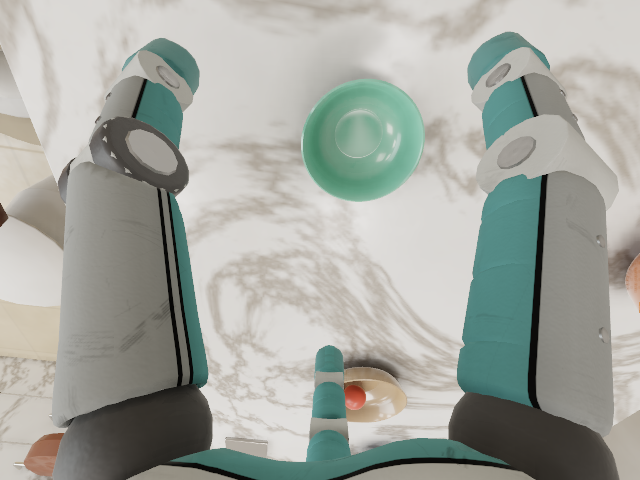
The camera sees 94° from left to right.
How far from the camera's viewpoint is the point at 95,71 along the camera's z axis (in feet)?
0.757

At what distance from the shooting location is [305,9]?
205mm

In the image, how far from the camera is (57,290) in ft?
2.765

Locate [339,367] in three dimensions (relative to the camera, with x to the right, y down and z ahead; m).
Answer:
(0.012, 0.077, 0.180)

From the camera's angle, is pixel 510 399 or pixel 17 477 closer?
pixel 510 399

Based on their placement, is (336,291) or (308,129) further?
(336,291)

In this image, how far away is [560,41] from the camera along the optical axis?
21.1cm

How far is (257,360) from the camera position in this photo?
454 mm

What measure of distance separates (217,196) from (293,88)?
12.4cm

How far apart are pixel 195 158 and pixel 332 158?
124mm

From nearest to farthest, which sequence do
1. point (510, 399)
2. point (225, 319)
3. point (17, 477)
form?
1. point (510, 399)
2. point (225, 319)
3. point (17, 477)

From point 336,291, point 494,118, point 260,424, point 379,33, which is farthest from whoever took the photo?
point 260,424

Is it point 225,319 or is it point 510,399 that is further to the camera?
point 225,319

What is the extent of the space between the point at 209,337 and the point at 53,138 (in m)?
0.290

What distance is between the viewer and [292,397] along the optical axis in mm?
516

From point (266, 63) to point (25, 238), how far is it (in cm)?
88.4

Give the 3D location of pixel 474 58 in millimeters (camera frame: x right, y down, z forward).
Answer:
(48, -56, 93)

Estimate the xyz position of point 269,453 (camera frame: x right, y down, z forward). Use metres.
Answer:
(-0.113, 0.477, 0.666)

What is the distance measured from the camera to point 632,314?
1.216 feet

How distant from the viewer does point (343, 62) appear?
0.222 m

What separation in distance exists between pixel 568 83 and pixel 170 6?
0.971 feet

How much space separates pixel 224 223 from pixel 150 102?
0.248m

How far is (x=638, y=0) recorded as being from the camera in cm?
19.7
